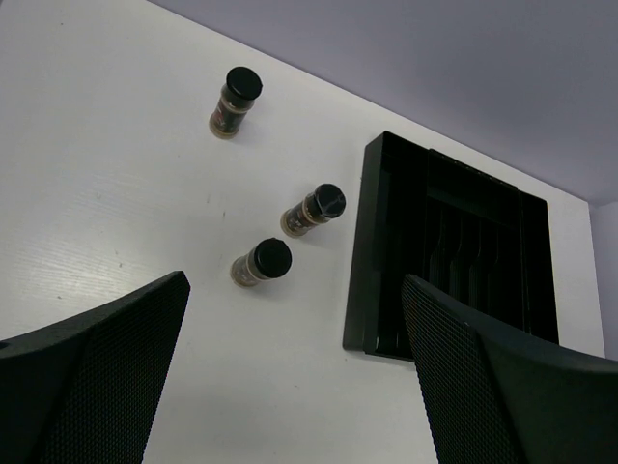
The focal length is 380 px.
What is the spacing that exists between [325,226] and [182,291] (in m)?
0.392

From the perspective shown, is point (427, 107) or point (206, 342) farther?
point (427, 107)

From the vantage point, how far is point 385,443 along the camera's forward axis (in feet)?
1.634

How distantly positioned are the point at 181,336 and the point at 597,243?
90.1cm

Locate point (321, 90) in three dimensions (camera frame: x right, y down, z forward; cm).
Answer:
(2.1, -22.3, 58.5)

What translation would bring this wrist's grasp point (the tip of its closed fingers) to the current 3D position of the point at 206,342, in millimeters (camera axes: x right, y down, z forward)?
(-110, 106, 280)

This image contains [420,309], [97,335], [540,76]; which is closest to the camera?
[97,335]

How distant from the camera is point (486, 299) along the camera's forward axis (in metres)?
0.625

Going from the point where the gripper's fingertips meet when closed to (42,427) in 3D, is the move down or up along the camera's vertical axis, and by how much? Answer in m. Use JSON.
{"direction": "down", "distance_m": 0.019}

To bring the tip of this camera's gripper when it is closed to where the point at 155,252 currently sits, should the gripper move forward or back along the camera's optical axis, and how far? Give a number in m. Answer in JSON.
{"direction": "forward", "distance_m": 0.279}

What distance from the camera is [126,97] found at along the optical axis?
0.453 meters

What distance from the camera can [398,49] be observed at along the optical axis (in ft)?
1.789

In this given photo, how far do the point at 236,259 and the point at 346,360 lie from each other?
197mm

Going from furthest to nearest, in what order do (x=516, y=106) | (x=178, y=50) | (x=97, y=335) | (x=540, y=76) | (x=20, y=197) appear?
(x=516, y=106)
(x=540, y=76)
(x=178, y=50)
(x=20, y=197)
(x=97, y=335)

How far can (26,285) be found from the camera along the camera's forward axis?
1.215 feet

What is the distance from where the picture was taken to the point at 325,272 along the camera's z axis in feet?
1.691

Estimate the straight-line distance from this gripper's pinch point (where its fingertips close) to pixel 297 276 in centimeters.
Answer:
34.9

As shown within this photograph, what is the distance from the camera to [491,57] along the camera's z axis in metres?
0.539

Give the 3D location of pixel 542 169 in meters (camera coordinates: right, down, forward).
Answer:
(0.499, -0.138, 0.797)

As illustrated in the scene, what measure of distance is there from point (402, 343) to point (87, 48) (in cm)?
54.8

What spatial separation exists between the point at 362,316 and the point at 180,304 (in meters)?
0.361

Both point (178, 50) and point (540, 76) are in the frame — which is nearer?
point (178, 50)

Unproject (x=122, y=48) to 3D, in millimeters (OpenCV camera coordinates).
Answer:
(-231, -231, 466)

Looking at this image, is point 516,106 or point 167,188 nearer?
point 167,188

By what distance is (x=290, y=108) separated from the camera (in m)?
0.552

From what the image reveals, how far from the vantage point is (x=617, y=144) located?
2.257 ft

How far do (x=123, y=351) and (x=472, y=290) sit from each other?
2.004ft
